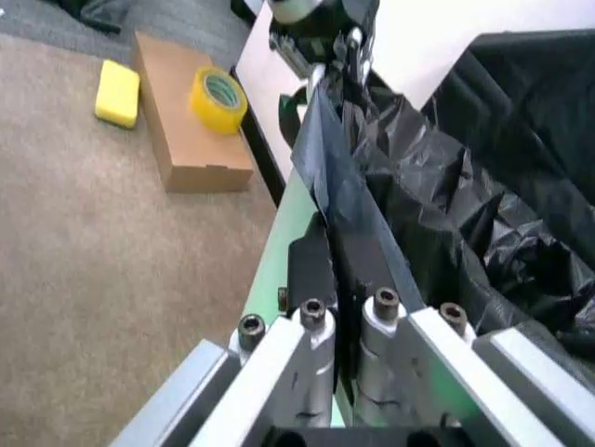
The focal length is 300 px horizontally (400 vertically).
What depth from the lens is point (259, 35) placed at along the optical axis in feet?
2.542

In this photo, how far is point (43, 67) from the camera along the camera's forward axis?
1.760ft

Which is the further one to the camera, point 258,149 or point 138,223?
point 258,149

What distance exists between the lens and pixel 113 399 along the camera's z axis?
365mm

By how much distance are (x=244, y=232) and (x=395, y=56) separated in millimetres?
392

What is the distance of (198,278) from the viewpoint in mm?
527

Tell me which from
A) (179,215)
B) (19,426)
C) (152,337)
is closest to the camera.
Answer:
(19,426)

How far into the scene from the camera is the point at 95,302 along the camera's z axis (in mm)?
407

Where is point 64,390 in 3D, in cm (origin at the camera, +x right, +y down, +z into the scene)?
(-26.5, 14.3, 34.3)

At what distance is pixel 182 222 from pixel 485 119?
1.667 feet

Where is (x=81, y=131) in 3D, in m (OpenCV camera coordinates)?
(-0.373, -0.121, 0.522)

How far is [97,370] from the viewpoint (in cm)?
37.0

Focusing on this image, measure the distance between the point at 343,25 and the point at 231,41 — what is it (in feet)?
2.957

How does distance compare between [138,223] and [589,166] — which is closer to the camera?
[589,166]

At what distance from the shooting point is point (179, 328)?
46.1 centimetres

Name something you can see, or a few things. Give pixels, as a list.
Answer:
- trash bin [279,237]

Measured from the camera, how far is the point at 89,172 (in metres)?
0.496

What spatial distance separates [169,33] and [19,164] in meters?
0.528
